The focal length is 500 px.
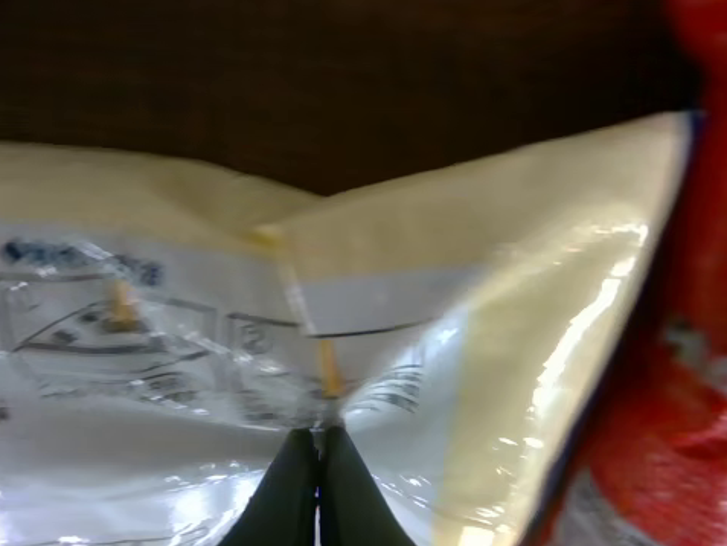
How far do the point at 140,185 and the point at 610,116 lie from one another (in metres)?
0.076

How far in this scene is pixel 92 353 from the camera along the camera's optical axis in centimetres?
8.4

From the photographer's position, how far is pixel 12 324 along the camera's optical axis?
0.082 metres

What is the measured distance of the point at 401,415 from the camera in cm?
9.0

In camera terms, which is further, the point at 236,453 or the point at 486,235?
the point at 236,453

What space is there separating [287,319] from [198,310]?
0.049 feet

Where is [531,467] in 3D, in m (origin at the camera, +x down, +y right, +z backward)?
(0.037, 0.031, -0.096)

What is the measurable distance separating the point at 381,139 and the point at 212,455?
0.069m

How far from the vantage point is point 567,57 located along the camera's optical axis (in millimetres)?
73

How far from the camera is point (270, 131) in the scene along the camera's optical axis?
0.276 ft

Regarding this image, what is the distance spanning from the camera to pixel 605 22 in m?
0.070

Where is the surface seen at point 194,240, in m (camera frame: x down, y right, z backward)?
(-0.005, -0.028, -0.080)

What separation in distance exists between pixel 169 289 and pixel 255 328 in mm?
16

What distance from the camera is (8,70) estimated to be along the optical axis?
0.278ft

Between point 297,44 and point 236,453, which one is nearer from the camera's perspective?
point 297,44

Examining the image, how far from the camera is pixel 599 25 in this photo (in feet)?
0.232

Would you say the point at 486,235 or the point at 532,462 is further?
the point at 532,462

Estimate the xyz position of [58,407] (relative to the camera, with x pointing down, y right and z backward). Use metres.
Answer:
(0.026, -0.059, -0.090)

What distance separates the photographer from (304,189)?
89 mm

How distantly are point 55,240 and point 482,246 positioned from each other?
2.67 inches

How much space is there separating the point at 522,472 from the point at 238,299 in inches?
2.47
